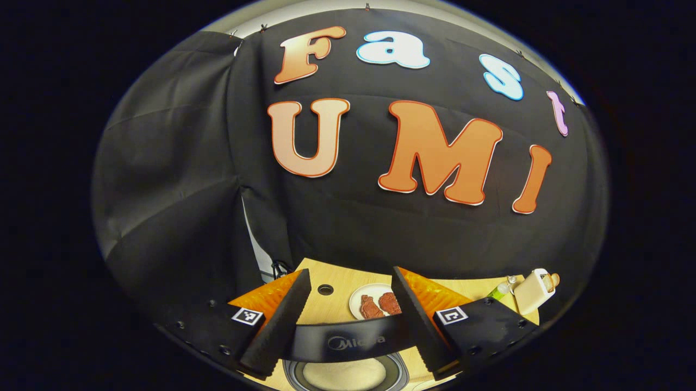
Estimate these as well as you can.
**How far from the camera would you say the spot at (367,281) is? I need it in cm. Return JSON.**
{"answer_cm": 57.0}

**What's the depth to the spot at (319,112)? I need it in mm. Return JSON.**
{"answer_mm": 490}

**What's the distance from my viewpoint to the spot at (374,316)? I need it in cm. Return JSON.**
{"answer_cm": 40.2}

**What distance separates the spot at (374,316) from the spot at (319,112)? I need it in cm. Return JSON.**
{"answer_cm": 74.1}

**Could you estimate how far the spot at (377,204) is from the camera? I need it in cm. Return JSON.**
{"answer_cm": 56.4}

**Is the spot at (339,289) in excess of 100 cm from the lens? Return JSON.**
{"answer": false}

